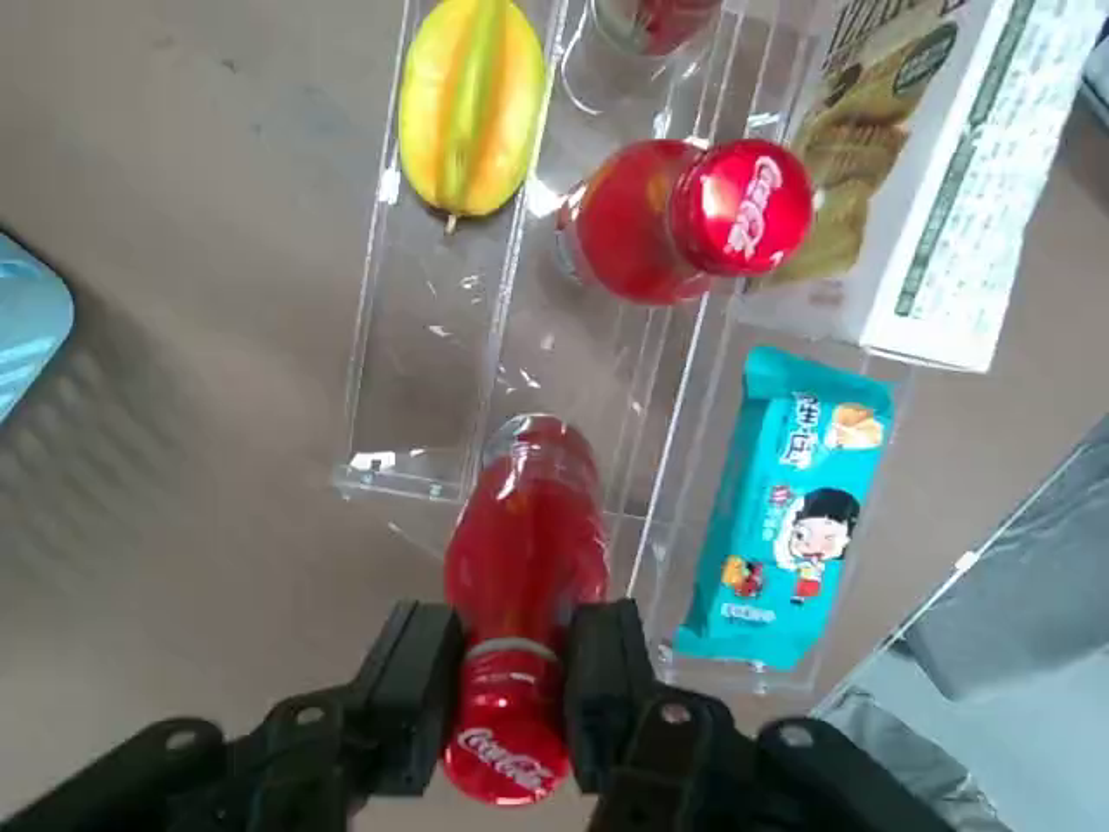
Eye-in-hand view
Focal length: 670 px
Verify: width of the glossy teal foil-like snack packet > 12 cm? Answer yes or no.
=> No
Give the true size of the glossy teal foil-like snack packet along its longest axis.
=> around 11.8 cm
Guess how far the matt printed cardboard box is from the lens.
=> The camera is 15.2 cm from the matt printed cardboard box.
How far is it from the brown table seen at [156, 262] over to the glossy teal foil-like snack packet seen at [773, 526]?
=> Somewhere around 35.1 cm.
